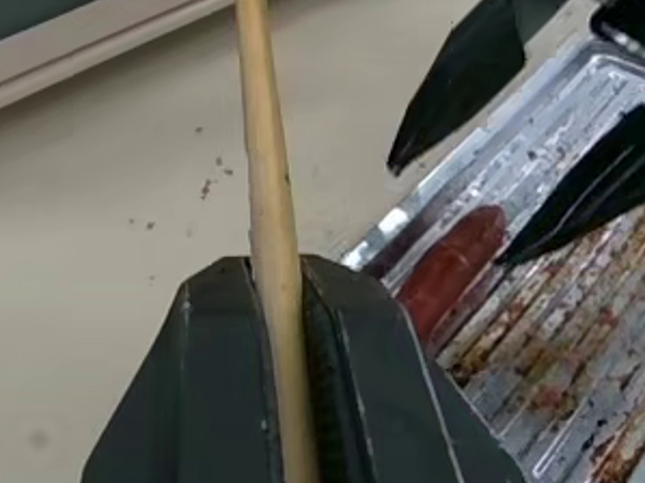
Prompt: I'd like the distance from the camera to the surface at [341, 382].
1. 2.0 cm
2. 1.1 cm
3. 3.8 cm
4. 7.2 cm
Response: 4

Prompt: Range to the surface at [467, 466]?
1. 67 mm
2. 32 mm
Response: 1

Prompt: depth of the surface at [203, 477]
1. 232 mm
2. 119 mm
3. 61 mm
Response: 3

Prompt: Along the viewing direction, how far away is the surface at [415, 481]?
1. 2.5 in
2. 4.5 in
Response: 1

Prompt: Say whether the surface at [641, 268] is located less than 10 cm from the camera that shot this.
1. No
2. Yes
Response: 1

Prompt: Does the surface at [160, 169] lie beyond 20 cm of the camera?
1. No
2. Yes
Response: 2

